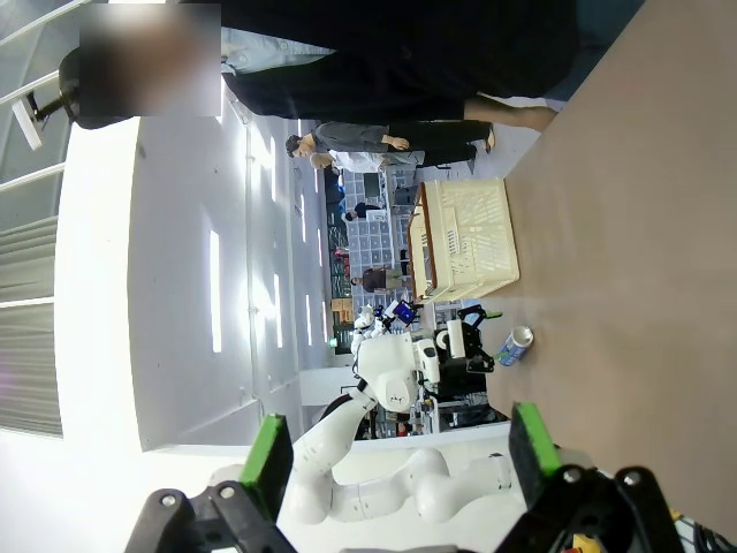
Prompt: What's farther from the viewpoint: the spot at pixel x=133, y=324 or the spot at pixel x=627, y=160?
1. the spot at pixel x=133, y=324
2. the spot at pixel x=627, y=160
Response: 1.

Prompt: What depth does the camera see the spot at pixel x=251, y=325 at?
1. 3ft
2. 2ft
3. 13ft
4. 7ft
Response: 3.

Prompt: Okay, the spot at pixel x=295, y=265 versus the spot at pixel x=53, y=381: which one's closer to the camera?
1. the spot at pixel x=53, y=381
2. the spot at pixel x=295, y=265
Response: 1.

Prompt: Checking: how far is the spot at pixel x=206, y=482 from my camera right now?
1. 13ft
2. 26ft
3. 53ft
4. 6ft
Response: 4.

